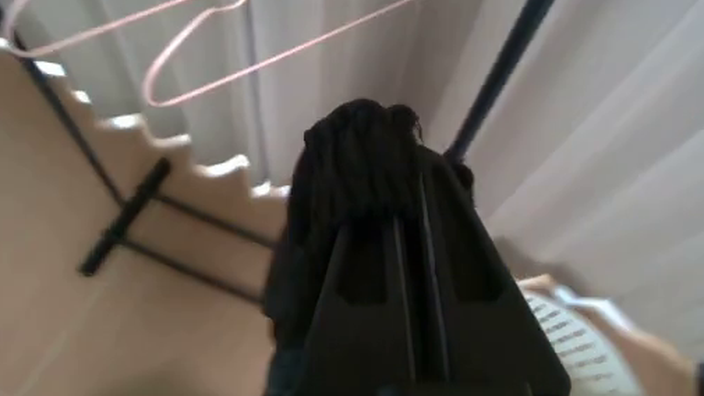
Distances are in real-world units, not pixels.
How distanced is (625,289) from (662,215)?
1.228ft

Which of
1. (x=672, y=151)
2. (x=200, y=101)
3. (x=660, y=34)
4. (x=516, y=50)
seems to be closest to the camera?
(x=516, y=50)

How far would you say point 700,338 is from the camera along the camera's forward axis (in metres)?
1.227

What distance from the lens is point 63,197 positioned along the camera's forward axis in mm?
1363

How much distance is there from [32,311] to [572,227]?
53.89 inches

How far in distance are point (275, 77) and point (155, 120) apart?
0.600 meters

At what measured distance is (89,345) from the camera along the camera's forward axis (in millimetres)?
1181

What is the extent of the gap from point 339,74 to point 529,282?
0.876 meters

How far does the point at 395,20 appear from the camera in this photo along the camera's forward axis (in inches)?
29.64

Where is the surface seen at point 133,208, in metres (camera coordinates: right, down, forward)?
(-0.640, 0.030, 1.347)

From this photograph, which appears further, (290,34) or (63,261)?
(63,261)

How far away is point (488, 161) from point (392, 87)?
0.271 metres

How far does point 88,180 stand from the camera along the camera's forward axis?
4.581ft

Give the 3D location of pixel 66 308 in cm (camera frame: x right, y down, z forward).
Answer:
(-74.9, 29.0, 121.4)

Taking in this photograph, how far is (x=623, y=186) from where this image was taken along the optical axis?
0.847 meters

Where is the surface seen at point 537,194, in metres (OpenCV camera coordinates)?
(0.414, -0.008, 0.989)

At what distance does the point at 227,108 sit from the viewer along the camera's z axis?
47.40 inches

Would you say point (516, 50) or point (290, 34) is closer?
point (516, 50)

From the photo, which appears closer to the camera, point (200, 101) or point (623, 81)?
point (623, 81)

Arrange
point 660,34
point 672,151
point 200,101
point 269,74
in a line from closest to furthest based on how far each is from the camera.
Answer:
point 660,34, point 672,151, point 269,74, point 200,101

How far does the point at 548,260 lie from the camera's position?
120.4cm

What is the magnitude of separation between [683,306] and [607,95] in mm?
758

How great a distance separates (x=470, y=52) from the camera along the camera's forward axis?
2.350ft
